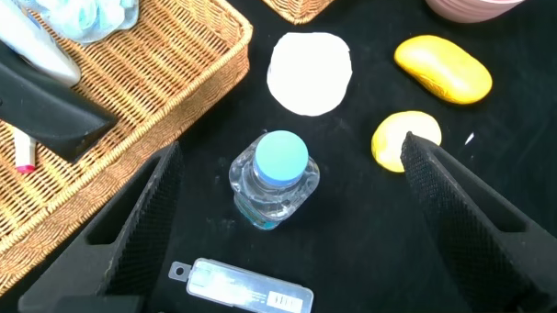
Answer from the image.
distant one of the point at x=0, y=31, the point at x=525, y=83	The point at x=525, y=83
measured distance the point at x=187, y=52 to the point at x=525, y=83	46.1 cm
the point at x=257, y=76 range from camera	37.4 cm
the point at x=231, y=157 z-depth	33.8 cm
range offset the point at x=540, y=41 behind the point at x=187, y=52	8.9 cm
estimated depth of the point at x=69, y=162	29.7 cm
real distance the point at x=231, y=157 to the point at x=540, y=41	48.5 cm
